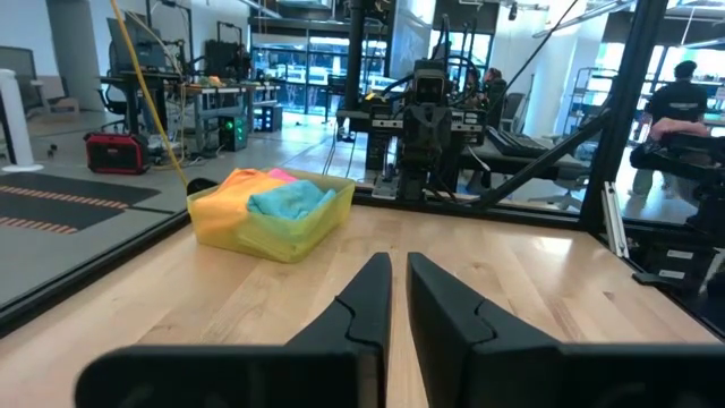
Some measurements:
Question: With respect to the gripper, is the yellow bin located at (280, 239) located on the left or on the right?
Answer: left

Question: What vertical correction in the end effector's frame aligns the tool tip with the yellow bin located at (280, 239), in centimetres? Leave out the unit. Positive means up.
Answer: -15.2

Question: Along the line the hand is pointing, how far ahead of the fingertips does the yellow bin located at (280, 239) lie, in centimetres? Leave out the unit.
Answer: 34.9

